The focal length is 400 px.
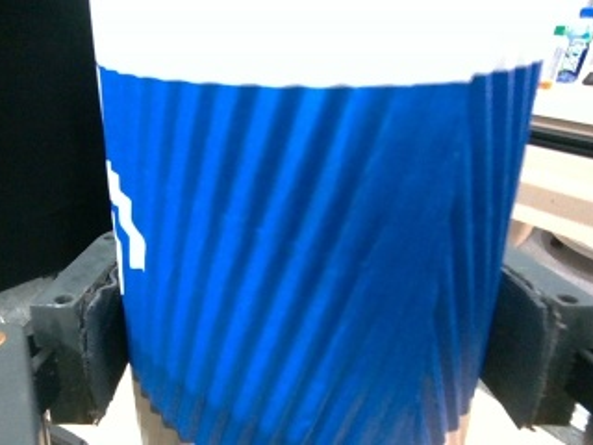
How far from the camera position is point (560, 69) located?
1.267m

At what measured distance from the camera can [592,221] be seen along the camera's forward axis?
50.96 inches

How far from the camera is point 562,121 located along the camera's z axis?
1.192 meters

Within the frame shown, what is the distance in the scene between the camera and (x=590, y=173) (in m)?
1.260

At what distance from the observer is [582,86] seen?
1.321m

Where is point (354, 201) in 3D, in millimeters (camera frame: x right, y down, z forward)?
(7, -2, 47)

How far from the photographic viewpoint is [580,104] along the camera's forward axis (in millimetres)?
1157

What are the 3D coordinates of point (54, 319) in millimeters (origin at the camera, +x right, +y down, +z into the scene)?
(-38, 15, 59)

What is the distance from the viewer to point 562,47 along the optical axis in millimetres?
1226

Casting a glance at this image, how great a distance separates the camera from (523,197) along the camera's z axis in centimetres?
139.7

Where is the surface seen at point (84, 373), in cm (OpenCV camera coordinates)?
(-3.5, 2.5, 6.3)

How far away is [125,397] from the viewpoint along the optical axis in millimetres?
431
